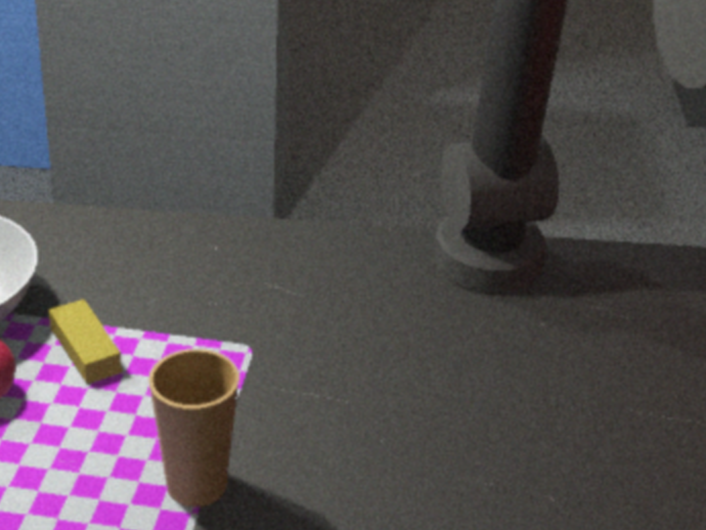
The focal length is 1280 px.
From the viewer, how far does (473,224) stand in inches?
47.91

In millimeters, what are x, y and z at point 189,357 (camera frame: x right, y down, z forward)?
(-126, 70, 996)

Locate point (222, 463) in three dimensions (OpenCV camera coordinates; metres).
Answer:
(-0.100, 0.152, 0.999)

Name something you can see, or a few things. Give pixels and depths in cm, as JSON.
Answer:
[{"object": "block", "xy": [84, 342], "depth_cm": 113.2}, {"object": "cup", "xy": [195, 428], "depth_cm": 95.7}]

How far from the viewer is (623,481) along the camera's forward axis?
106.1 cm

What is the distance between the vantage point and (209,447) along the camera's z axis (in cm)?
97.5

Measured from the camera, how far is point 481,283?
1.249 meters

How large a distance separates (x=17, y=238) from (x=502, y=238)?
462mm

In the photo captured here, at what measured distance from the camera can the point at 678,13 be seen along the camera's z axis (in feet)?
2.366

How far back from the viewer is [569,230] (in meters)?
2.564

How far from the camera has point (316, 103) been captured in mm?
2936

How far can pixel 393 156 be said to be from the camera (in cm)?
276.2
